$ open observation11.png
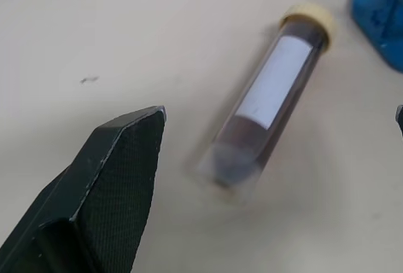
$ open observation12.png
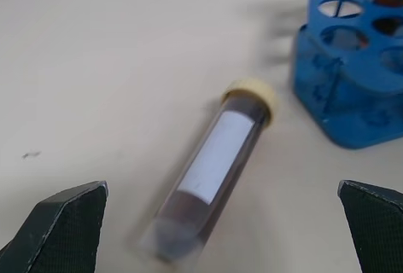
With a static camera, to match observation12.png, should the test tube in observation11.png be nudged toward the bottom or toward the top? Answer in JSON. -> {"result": "toward the bottom"}
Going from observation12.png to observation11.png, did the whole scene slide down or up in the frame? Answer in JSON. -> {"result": "up"}
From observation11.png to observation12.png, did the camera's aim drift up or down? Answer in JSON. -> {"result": "up"}
